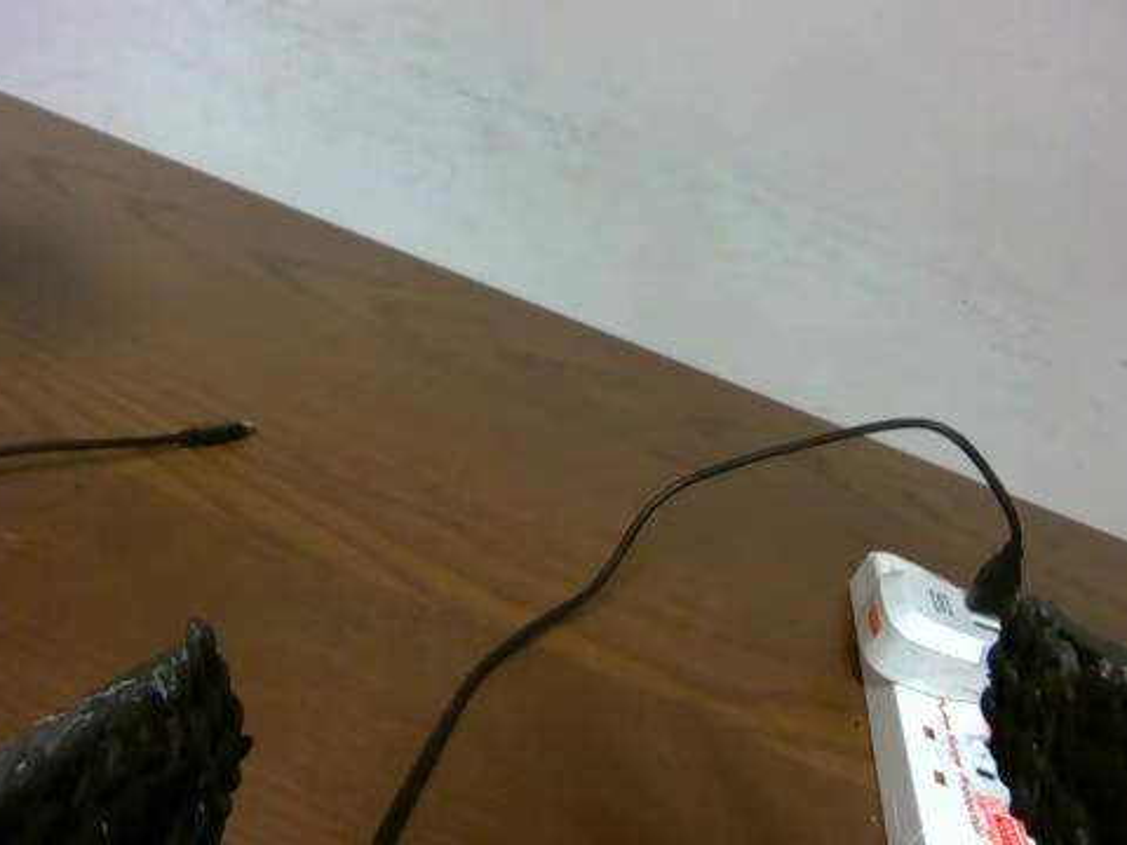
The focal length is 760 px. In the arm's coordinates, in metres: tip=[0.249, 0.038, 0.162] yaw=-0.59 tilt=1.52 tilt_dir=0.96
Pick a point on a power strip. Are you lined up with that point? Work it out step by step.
Power strip: at (921, 637)
Where the gripper would land if lowered vertically: below the picture
Error right in the picture ≈ 0.180 m
Error up in the picture ≈ 0.176 m
Picture right, in the arm's axes = (cos(yaw), sin(yaw)) = (cos(-0.59), sin(-0.59)) = (0.831, -0.556)
Picture up, in the arm's axes = (-sin(yaw), cos(yaw)) = (0.556, 0.831)
Move = error right × picture right + error up × picture up = 0.180 × (0.831, -0.556) + 0.176 × (0.556, 0.831) = (0.247, 0.046) m
Goal = tip + move = (0.249, 0.038) + (0.247, 0.046) = (0.496, 0.084) m
Length of the move = √(0.247² + 0.046²) = 0.251 m
Lined up (within 0.02 m)? 0.251 ≥ 0.02, so no
